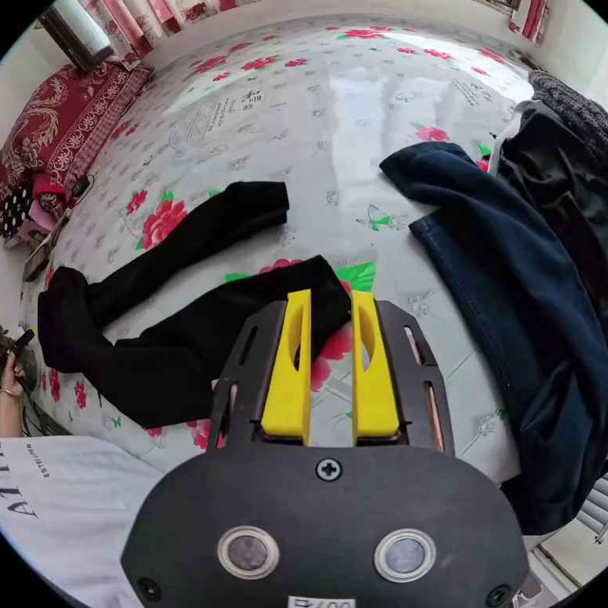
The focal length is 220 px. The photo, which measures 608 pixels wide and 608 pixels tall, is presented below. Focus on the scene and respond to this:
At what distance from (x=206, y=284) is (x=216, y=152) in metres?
0.412

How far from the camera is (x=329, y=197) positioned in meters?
0.428

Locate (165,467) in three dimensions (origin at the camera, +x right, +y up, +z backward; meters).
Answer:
(-0.337, -0.387, -0.385)

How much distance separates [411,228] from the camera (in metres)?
0.360

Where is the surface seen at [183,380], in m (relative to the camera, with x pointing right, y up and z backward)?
(-0.247, -0.155, -0.399)

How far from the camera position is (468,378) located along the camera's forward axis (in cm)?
31.1

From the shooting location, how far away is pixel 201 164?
1.750 ft

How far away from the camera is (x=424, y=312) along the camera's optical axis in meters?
0.349

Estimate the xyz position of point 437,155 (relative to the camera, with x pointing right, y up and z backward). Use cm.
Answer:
(27.3, 31.0, -34.2)

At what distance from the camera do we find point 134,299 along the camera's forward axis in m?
0.468

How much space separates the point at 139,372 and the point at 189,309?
0.194 meters

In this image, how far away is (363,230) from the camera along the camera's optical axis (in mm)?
400

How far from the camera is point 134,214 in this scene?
0.557 metres

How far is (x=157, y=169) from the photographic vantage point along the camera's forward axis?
0.582 m

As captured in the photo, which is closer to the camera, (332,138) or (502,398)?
(502,398)

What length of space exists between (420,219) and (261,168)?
386 millimetres

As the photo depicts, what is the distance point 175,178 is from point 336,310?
2.040ft

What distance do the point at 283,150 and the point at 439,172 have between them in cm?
37.5

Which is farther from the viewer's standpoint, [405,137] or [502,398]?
[405,137]

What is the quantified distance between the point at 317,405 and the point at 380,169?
500mm
